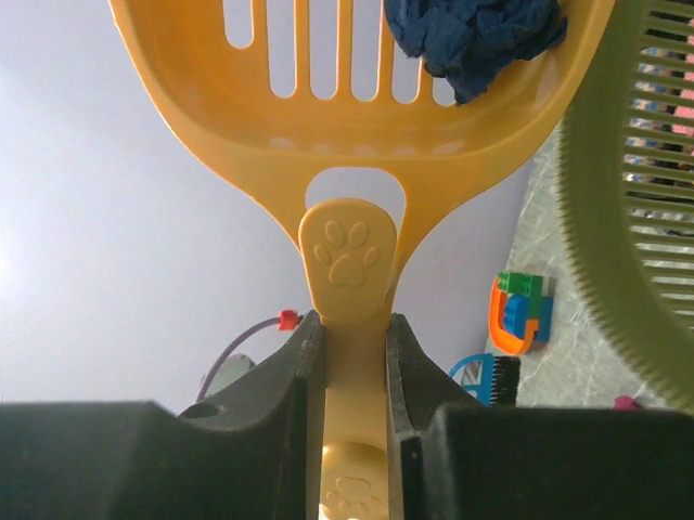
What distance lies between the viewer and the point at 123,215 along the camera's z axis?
0.781m

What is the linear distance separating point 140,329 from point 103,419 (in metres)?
0.905

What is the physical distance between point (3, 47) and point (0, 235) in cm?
29.0

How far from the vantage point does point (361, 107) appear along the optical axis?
0.124 metres

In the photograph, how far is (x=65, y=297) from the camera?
83.5cm

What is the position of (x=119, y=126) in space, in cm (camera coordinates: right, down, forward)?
(-34.0, -20.2, 72.8)

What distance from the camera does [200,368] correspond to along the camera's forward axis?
35.38 inches

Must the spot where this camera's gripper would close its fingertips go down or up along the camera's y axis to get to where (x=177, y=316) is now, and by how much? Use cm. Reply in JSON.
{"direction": "down", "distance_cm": 8.3}

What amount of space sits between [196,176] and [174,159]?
0.041m

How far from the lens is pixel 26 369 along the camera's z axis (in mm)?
890

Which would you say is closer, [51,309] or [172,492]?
[172,492]

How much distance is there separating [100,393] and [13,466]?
101.2 cm

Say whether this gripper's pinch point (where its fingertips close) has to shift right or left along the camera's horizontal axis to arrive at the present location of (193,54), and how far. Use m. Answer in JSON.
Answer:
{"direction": "left", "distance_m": 0.042}

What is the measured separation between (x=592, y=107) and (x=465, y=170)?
6.8 centimetres

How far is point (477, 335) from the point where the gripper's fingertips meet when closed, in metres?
0.822

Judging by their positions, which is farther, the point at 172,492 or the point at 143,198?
the point at 143,198

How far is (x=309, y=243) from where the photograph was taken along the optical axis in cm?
10.9

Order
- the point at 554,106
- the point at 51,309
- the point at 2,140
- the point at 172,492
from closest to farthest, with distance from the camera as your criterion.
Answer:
the point at 172,492 < the point at 554,106 < the point at 2,140 < the point at 51,309

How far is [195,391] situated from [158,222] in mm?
337

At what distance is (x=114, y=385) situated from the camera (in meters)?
0.907

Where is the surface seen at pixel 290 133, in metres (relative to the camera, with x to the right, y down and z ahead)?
(-0.014, -0.031, 0.117)

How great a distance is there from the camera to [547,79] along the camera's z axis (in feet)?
0.334

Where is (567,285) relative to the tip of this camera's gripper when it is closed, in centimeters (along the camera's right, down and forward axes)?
(30.2, 1.7, 48.2)

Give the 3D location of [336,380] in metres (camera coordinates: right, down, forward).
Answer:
(-0.003, 0.033, 0.129)

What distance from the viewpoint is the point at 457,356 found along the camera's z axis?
3.086 feet

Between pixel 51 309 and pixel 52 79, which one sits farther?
pixel 51 309

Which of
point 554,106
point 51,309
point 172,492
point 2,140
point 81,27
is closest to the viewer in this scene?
point 172,492
